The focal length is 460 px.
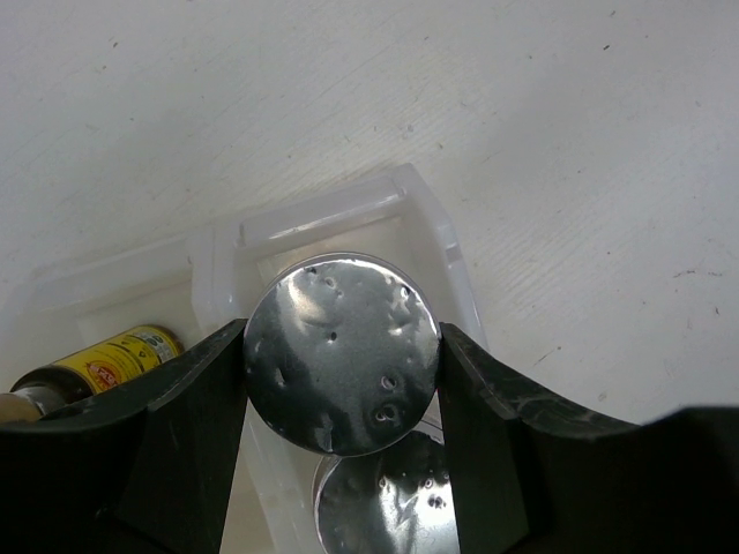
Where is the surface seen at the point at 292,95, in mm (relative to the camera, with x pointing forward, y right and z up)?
(285, -43, 117)

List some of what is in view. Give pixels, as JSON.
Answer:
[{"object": "clear divided plastic tray", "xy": [348, 208]}, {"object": "clear silver-lidded blue-labelled jar", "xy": [336, 335]}]

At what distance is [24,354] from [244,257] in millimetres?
169

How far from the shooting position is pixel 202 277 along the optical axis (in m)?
0.23

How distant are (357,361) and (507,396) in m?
0.05

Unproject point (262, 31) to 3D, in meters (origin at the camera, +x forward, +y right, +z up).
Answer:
(0.281, -0.061, 0.156)

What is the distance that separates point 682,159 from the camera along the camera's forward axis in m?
0.30

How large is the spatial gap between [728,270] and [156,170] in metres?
0.39

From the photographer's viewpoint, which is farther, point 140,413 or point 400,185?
point 400,185

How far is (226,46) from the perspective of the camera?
0.28 metres

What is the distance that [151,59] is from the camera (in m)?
0.28

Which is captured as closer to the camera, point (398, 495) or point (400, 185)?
point (398, 495)

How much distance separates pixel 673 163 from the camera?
30.3 centimetres

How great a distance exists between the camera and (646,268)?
308 millimetres

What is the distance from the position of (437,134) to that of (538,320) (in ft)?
0.47

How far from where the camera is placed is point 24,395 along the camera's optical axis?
17.0 centimetres

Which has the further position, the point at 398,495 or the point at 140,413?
the point at 398,495

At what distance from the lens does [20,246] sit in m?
0.28
